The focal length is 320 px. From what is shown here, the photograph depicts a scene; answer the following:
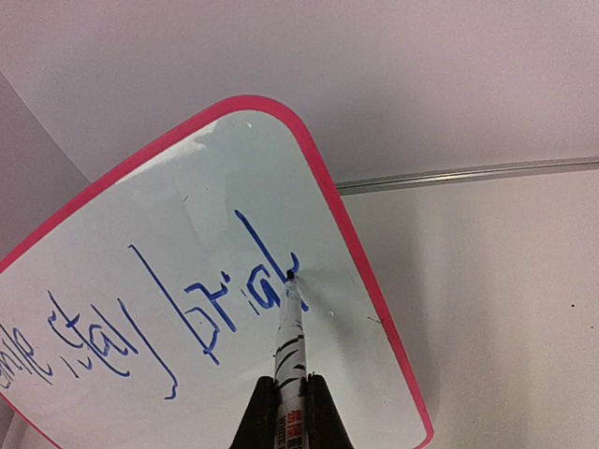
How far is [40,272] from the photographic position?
0.487ft

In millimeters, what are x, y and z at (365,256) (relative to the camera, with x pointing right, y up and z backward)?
(33, -14, -146)

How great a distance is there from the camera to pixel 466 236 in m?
0.343

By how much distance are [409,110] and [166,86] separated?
0.380 meters

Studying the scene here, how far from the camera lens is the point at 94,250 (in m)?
0.143

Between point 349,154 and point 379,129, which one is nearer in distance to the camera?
point 379,129

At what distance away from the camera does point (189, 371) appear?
17.1 cm

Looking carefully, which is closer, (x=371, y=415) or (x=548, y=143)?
(x=371, y=415)

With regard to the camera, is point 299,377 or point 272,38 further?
point 272,38

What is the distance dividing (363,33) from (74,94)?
1.868ft

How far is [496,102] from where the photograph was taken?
1.132 ft

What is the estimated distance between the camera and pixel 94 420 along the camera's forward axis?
0.198 meters

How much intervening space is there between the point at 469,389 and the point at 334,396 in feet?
0.499

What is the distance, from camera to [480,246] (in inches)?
12.83

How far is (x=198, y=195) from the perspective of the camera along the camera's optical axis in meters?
0.134

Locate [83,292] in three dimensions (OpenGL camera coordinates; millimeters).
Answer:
(-117, -37, -152)

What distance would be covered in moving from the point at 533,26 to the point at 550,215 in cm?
22.8
